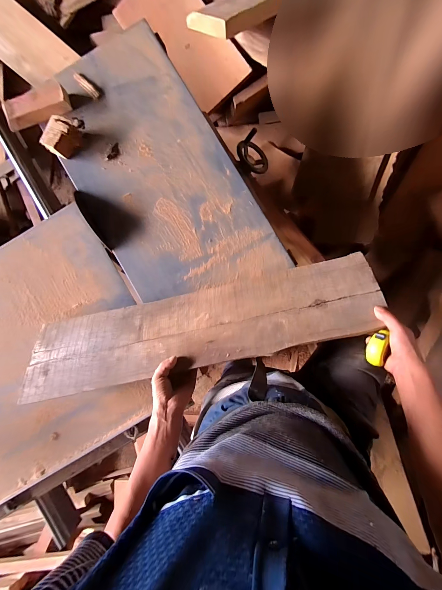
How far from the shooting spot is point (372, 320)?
1.747ft

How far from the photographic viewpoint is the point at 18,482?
65.5 cm

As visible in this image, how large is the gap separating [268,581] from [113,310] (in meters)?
0.578

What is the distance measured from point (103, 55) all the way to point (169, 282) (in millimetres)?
646

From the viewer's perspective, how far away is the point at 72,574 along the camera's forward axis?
9.40 inches

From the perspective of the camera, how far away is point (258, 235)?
655 millimetres

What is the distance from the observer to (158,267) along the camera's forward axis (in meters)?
0.665

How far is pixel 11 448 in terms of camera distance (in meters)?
0.683

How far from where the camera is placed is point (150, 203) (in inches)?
26.33

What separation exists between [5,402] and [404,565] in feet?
3.002

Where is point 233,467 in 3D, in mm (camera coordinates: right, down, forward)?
(14, 191, 276)

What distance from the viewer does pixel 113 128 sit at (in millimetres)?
673

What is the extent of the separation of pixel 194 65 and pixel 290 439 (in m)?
1.337

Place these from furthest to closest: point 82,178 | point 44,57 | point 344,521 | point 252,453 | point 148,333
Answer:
1. point 44,57
2. point 82,178
3. point 148,333
4. point 252,453
5. point 344,521

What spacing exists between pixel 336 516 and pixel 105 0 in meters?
1.835

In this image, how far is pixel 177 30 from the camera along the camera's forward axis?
3.259 feet

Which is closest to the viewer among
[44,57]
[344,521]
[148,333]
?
[344,521]

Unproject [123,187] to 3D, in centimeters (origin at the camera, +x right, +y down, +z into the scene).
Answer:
(-25.9, -28.7, 66.6)

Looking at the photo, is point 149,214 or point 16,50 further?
point 16,50

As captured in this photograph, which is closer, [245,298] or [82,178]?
[245,298]

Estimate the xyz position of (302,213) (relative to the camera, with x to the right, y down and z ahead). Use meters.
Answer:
(0.316, -0.317, 0.967)

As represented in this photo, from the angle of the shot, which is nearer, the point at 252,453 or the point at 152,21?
the point at 252,453

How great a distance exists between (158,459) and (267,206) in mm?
966
